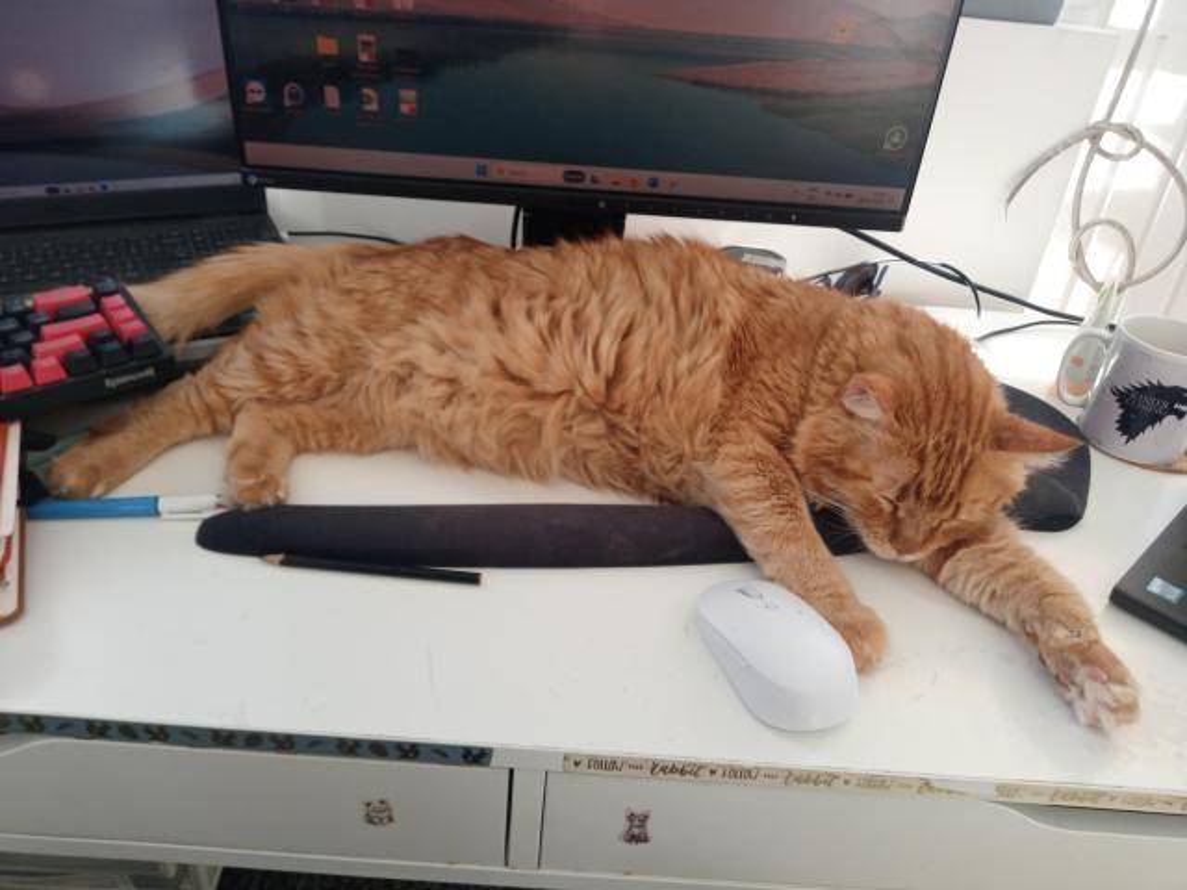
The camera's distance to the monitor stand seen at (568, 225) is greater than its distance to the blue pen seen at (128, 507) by 0.19m.
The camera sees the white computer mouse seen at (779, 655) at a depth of 0.49m.
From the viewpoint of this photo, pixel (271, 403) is 0.67m away.
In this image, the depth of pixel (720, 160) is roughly 0.69m.
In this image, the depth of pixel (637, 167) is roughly 0.70m.
